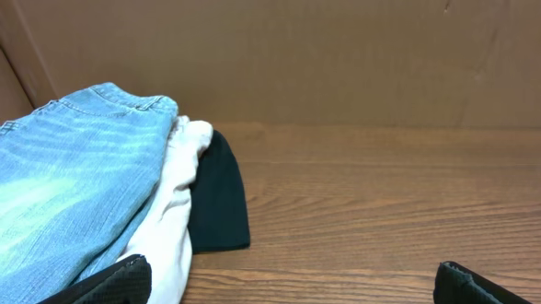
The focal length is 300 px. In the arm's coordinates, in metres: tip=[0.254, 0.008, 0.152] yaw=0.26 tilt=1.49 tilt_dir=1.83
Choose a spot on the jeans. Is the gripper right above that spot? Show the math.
Jeans: pixel (64, 192)
Going straight down, the gripper lands: below the image
Gap right in the image ≈ -0.236 m
Gap up in the image ≈ 0.186 m
Image right, in the arm's axes = (cos(yaw), sin(yaw)) = (cos(0.26), sin(0.26)) = (0.966, 0.257)
Image up, in the arm's axes = (-sin(yaw), cos(yaw)) = (-0.257, 0.966)
Move = gap right * image right + gap up * image up = -0.236 * (0.966, 0.257) + 0.186 * (-0.257, 0.966) = (-0.276, 0.119) m
Goal = tip + move = (0.254, 0.008) + (-0.276, 0.119) = (-0.022, 0.127) m
Distance to move = sqrt((-0.276)^2 + 0.119^2) = 0.301 m
Lined up (within 0.02 m)? 0.301 >= 0.02, so no
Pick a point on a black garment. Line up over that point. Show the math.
Black garment: pixel (218, 199)
Going straight down, the gripper lands: below the image
Gap right in the image ≈ -0.089 m
Gap up in the image ≈ 0.231 m
Image right, in the arm's axes = (cos(yaw), sin(yaw)) = (cos(0.26), sin(0.26)) = (0.966, 0.257)
Image up, in the arm's axes = (-sin(yaw), cos(yaw)) = (-0.257, 0.966)
Move = gap right * image right + gap up * image up = -0.089 * (0.966, 0.257) + 0.231 * (-0.257, 0.966) = (-0.145, 0.200) m
Goal = tip + move = (0.254, 0.008) + (-0.145, 0.200) = (0.109, 0.208) m
Distance to move = sqrt((-0.145)^2 + 0.200^2) = 0.247 m
Already lined up (within 0.02 m)? 0.247 >= 0.02, so no
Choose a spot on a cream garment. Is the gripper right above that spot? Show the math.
Cream garment: pixel (171, 221)
Going straight down, the gripper lands: below the image
Gap right in the image ≈ -0.117 m
Gap up in the image ≈ 0.162 m
Image right, in the arm's axes = (cos(yaw), sin(yaw)) = (cos(0.26), sin(0.26)) = (0.966, 0.257)
Image up, in the arm's axes = (-sin(yaw), cos(yaw)) = (-0.257, 0.966)
Move = gap right * image right + gap up * image up = -0.117 * (0.966, 0.257) + 0.162 * (-0.257, 0.966) = (-0.155, 0.126) m
Goal = tip + move = (0.254, 0.008) + (-0.155, 0.126) = (0.099, 0.134) m
Distance to move = sqrt((-0.155)^2 + 0.126^2) = 0.200 m
Lined up (within 0.02 m)? 0.200 >= 0.02, so no
